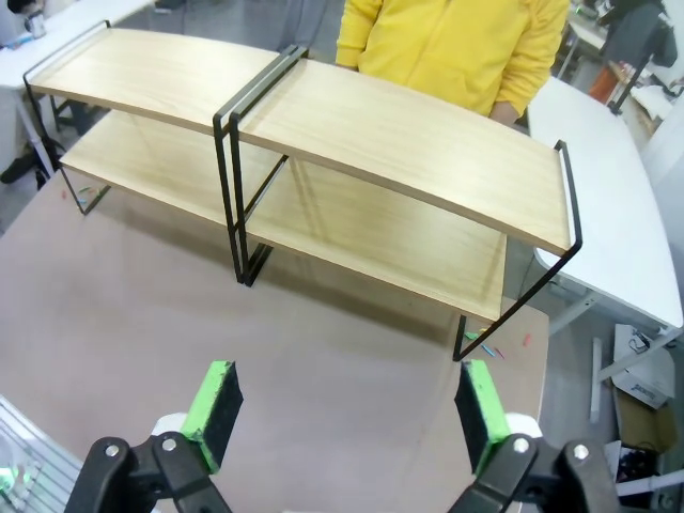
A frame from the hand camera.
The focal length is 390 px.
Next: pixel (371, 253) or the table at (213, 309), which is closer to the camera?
pixel (371, 253)
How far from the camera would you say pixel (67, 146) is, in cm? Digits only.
189.5
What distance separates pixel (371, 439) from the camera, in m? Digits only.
0.558
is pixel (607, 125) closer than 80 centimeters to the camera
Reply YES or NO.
NO
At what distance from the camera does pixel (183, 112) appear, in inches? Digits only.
15.8
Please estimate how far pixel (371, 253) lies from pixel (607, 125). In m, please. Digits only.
1.402
